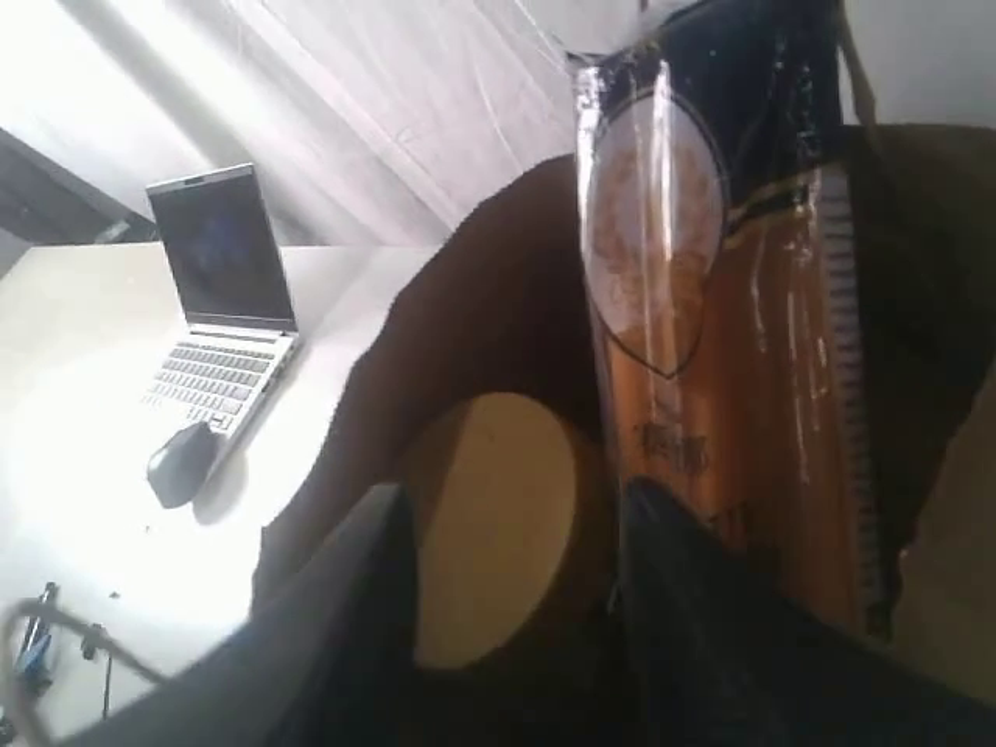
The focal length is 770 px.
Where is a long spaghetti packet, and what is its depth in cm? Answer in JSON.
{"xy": [718, 245], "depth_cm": 19.0}
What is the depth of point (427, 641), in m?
0.229
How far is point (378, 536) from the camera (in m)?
0.096
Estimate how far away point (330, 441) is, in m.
0.261
